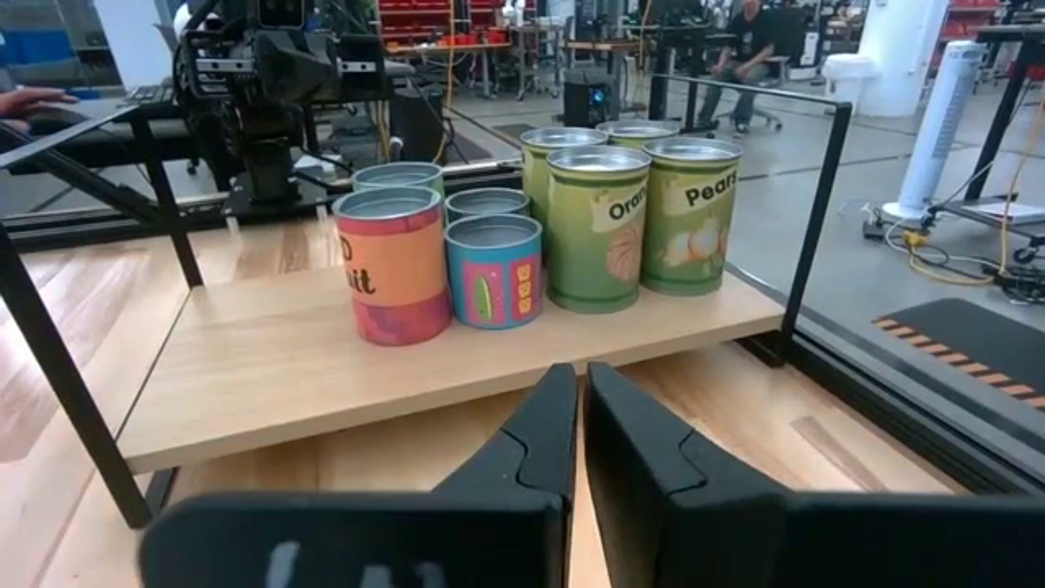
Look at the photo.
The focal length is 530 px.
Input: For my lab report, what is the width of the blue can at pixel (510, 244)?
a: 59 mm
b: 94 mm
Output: a
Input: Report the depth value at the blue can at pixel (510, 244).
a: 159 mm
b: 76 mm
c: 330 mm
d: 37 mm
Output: c
